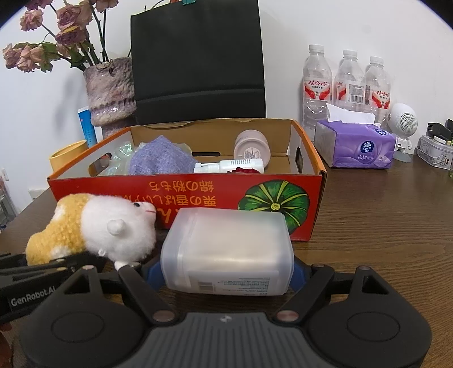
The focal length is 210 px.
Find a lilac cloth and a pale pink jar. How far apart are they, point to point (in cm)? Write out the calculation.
Lilac cloth: pixel (158, 158), depth ≈ 27.4 cm
Pale pink jar: pixel (252, 146), depth ≈ 30.0 cm
Gap in the image plane ≈ 13.3 cm
Depth gap = 30.0 - 27.4 = 2.6 cm
Distance = √(gap in the image plane² + depth gap²) = √(13.3² + 2.6²) = 13.6 cm
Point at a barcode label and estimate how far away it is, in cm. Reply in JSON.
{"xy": [206, 286], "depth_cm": 11.2}
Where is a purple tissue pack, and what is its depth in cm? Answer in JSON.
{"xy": [357, 144], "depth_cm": 29.1}
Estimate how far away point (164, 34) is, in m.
0.28
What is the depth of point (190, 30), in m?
0.27
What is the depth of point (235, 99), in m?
0.33
